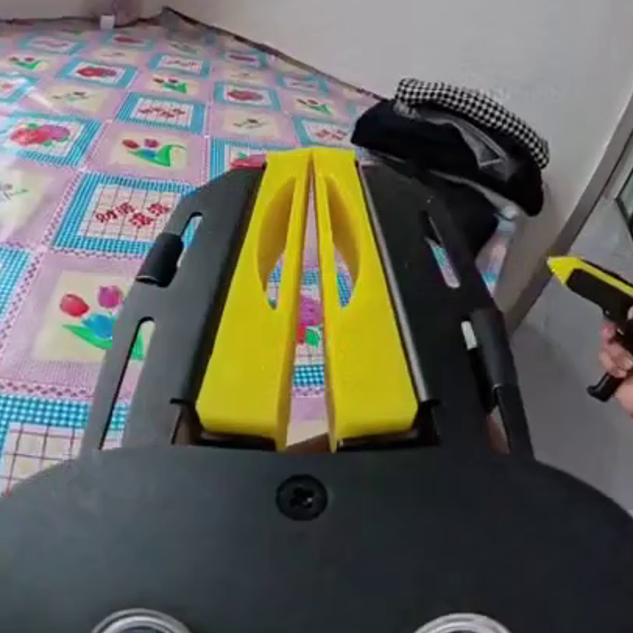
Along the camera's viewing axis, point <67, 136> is 35.3 inches out.
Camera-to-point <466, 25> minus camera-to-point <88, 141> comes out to 14.1 inches.
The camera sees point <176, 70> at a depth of 53.5 inches.
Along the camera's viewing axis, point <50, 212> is 28.4 inches out.
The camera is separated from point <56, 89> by 40.8 inches.
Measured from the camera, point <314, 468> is 2.4 inches away.
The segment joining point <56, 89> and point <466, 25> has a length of 55.8 inches.
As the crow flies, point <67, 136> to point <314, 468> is 43.7 inches.
